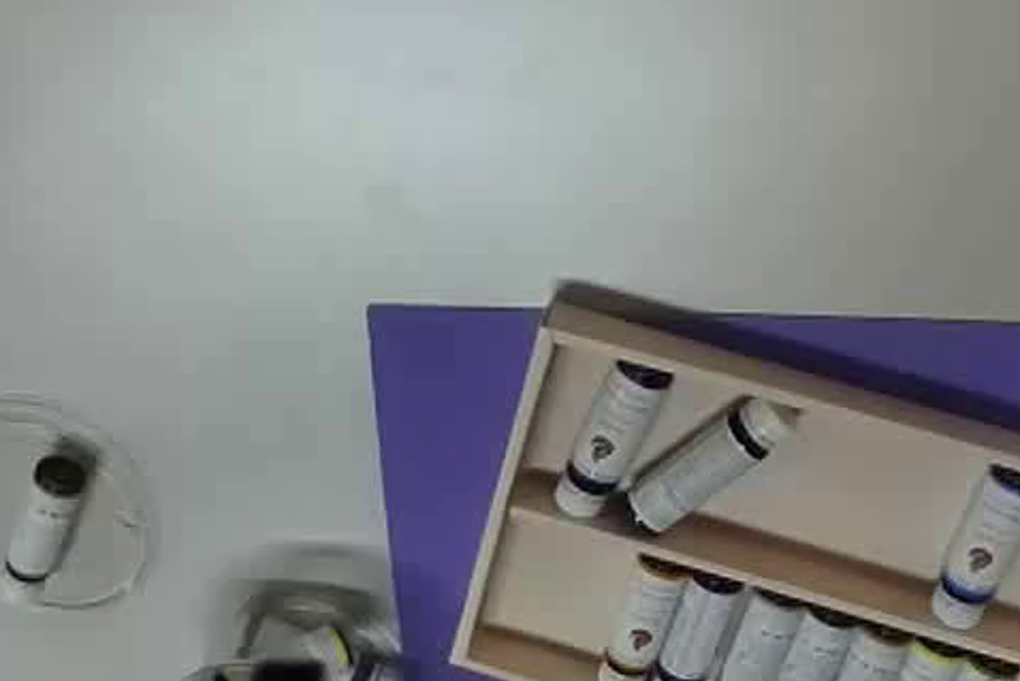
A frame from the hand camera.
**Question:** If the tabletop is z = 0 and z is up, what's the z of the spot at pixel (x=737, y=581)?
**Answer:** 3.0 cm

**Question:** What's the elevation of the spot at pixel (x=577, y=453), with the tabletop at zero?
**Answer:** 2.4 cm

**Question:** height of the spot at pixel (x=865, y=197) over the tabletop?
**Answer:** 0.0 cm

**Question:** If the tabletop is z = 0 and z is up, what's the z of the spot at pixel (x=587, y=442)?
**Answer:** 2.5 cm

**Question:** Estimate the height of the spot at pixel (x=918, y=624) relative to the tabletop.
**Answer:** 3.2 cm

